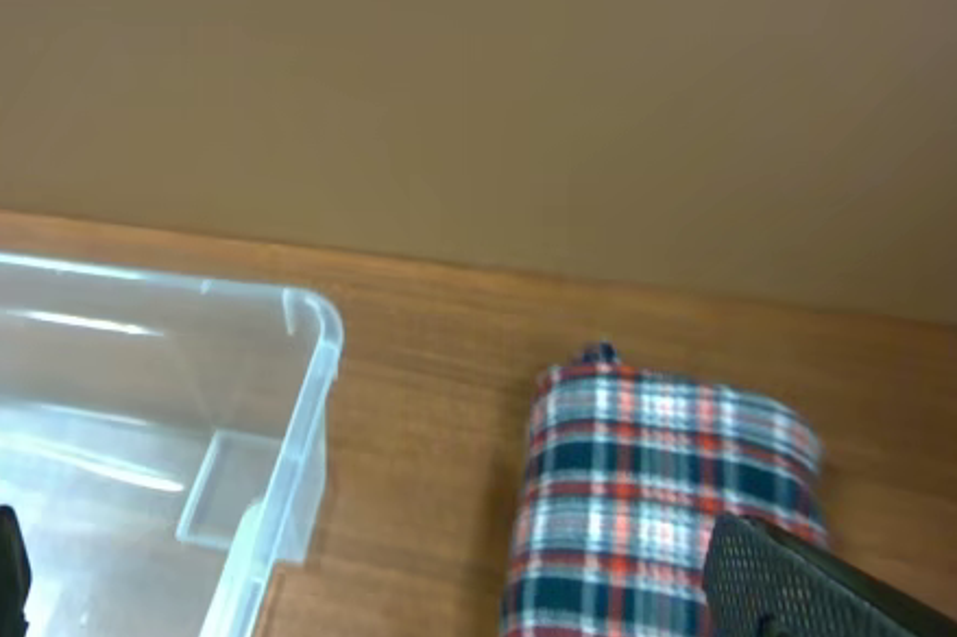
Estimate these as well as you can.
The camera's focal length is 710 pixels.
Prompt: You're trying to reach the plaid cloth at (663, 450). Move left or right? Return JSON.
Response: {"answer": "right"}

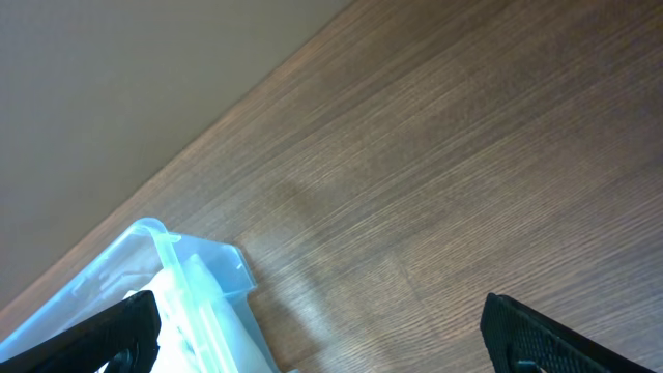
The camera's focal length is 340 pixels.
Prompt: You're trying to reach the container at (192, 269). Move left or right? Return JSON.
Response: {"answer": "left"}

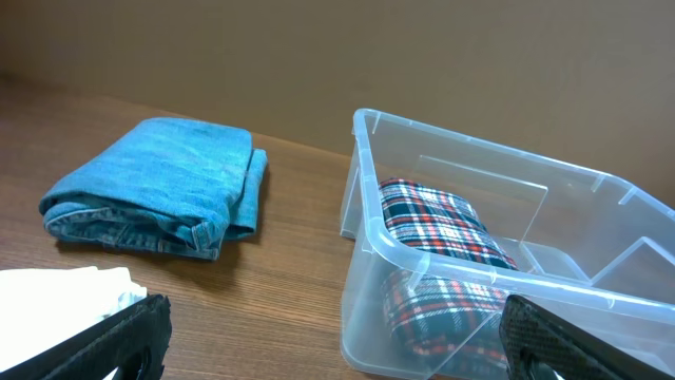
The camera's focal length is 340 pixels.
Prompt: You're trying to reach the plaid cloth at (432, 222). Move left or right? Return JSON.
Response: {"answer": "right"}

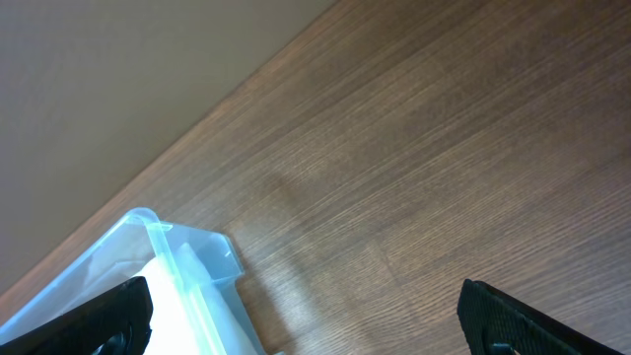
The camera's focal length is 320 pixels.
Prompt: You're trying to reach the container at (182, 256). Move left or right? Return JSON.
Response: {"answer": "left"}

